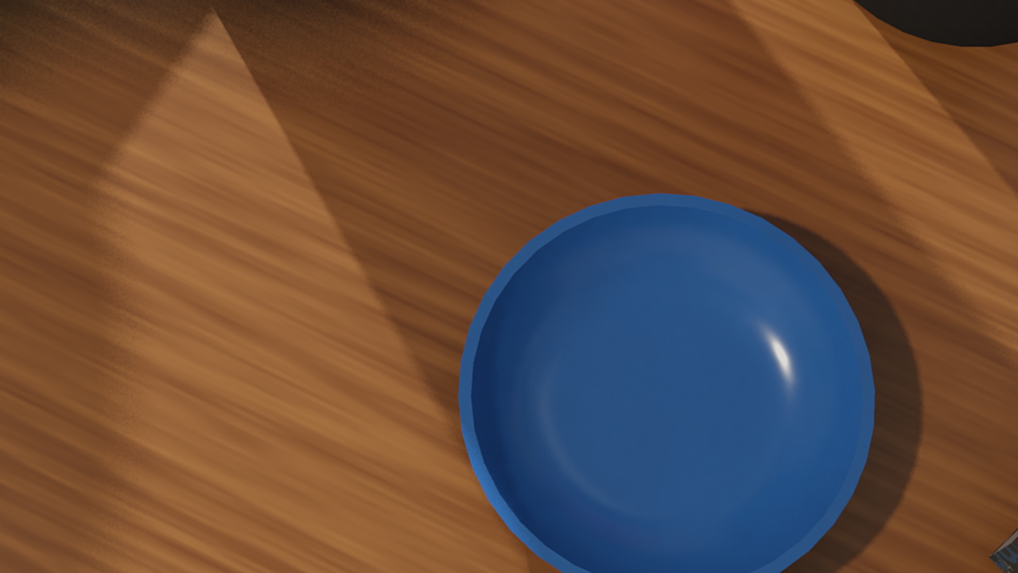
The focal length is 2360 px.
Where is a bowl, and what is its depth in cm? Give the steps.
Location: (666, 391)
Edges: (459, 383), (873, 383)
Size in pixels = 873 - 459 = 414 px
Actual size ~ 9.9 cm
Depth = focal length * actual size / size in pixels = 2360 * 9.9 / 414 = 56.4 cm
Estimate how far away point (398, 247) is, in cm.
59.2
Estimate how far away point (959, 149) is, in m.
0.602
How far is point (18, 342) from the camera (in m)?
0.583
